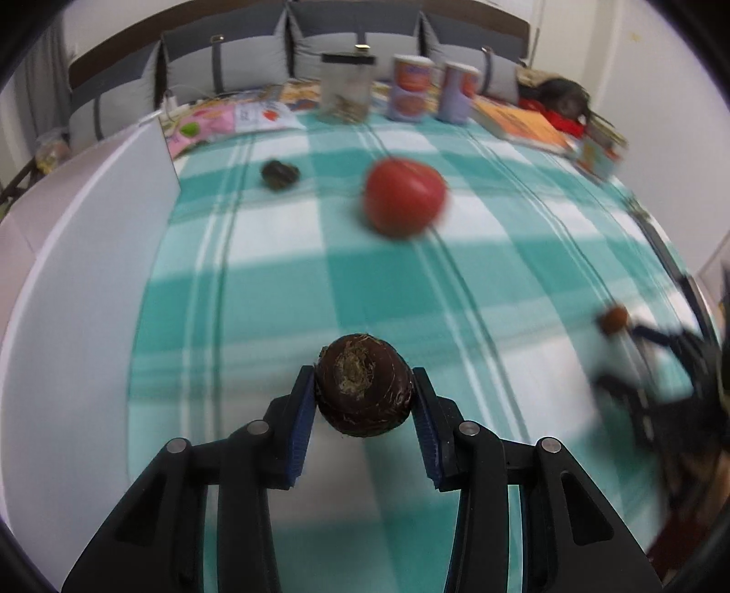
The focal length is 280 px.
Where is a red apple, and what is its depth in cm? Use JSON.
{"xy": [405, 197], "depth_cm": 18.4}
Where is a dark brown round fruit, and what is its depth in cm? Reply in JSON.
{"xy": [364, 386], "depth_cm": 10.2}
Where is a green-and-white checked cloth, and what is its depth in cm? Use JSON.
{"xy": [283, 292], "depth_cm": 18.5}
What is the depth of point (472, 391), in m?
0.151
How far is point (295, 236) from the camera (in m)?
0.218
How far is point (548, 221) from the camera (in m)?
0.260
